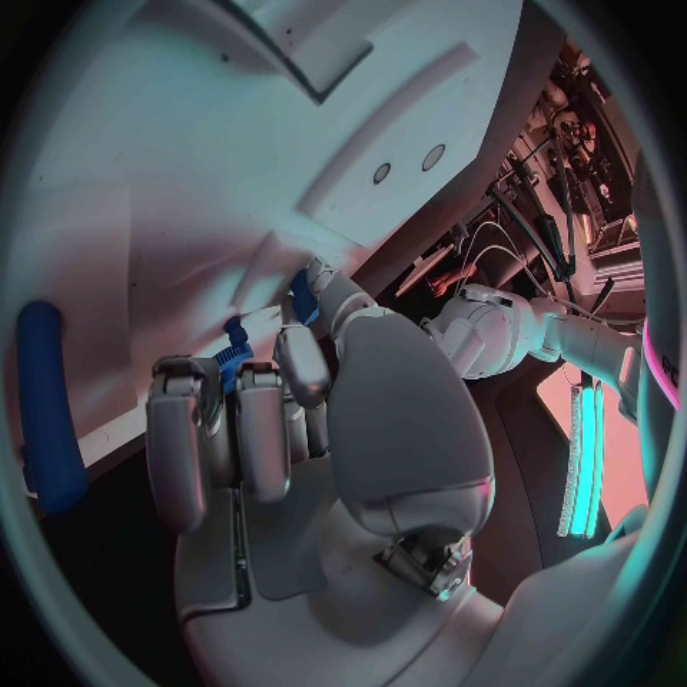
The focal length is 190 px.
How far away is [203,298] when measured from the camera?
0.09 metres

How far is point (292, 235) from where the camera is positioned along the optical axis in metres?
0.10

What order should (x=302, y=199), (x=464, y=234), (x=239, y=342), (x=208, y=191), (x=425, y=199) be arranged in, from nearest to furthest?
(x=208, y=191) < (x=302, y=199) < (x=239, y=342) < (x=425, y=199) < (x=464, y=234)

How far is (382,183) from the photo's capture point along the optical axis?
0.329 ft

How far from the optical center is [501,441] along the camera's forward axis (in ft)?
4.99

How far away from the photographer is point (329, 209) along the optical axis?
0.09 metres

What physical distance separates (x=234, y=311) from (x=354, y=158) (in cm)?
10.4

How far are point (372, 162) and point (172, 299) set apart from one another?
0.360 feet

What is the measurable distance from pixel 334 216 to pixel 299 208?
2.1 cm

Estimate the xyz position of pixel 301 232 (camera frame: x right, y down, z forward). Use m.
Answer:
(-0.021, -0.051, 0.103)

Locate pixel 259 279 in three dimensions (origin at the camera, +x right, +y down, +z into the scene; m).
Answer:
(-0.044, -0.029, 0.103)

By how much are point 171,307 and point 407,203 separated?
0.18 m

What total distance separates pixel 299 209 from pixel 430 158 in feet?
0.31

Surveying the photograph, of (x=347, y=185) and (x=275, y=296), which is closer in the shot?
(x=347, y=185)

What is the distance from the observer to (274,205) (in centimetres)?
7.5

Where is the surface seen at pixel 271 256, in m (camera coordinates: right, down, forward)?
(-0.035, -0.037, 0.096)

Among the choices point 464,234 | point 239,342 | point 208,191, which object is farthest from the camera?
point 464,234

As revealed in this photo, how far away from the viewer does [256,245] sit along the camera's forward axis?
8.8 cm

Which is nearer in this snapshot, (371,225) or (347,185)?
(347,185)

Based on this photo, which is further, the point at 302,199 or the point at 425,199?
the point at 425,199

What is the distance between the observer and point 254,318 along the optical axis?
0.494 feet

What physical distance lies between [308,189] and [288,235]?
0.93 inches

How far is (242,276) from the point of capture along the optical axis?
9.9 cm
